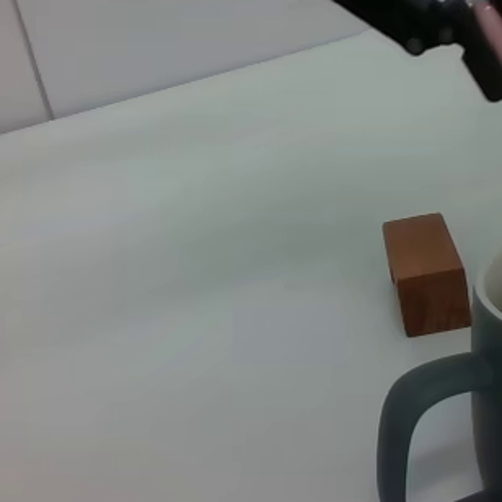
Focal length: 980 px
1. Quick check: width of the block near (427, 274)?
about 29 mm
2. Camera-to-block near (427, 274) range?
about 415 mm
